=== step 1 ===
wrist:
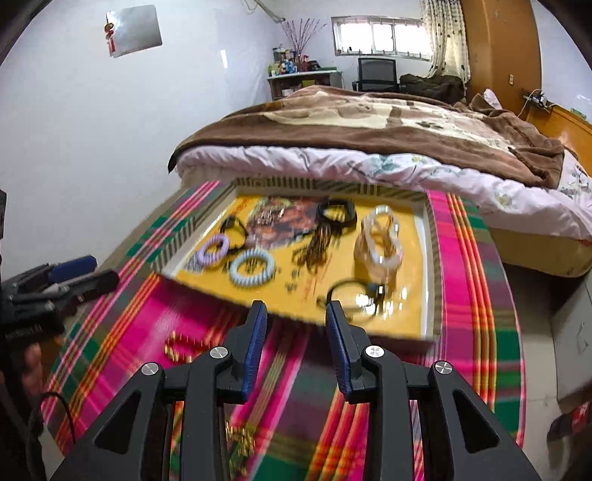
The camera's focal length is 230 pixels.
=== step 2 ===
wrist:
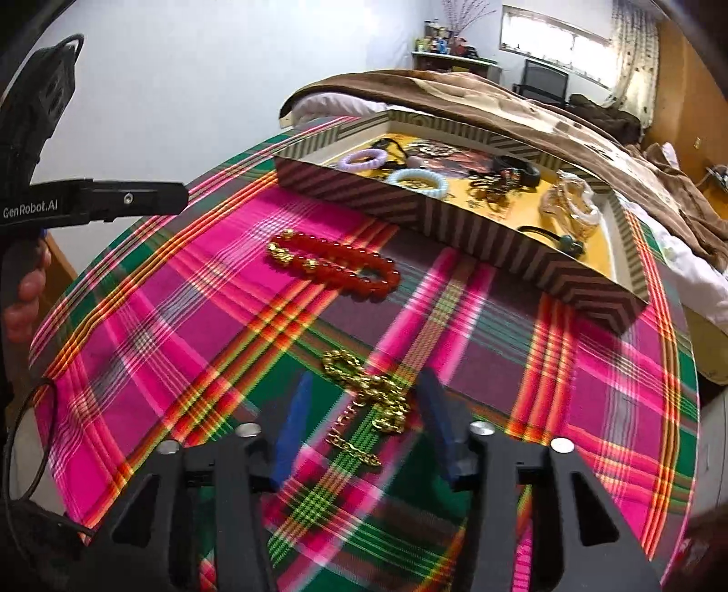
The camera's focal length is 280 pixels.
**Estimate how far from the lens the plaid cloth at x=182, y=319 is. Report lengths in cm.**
I'd say 15.1 cm.

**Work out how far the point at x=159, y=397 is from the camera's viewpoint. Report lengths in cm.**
The point at x=159, y=397 sits about 11.8 cm away.

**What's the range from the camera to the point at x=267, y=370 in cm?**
The point at x=267, y=370 sits about 13.2 cm away.

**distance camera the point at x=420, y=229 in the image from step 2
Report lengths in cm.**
It's about 19.1 cm away.

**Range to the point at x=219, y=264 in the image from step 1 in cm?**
About 28.7 cm.

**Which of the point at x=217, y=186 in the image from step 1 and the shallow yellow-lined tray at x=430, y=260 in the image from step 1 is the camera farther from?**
The point at x=217, y=186 in the image from step 1 is further away.

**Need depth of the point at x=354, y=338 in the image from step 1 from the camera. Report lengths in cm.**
8.6 cm, roughly.

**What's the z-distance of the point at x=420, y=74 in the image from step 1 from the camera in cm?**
It's 178.8 cm away.

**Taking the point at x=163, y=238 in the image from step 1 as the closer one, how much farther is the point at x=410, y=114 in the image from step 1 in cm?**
Around 65.7 cm deeper.

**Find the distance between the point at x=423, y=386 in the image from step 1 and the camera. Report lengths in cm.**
Close to 6.0 cm.

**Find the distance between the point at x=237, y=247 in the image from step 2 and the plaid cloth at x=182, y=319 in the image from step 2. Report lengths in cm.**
approx 6.9 cm

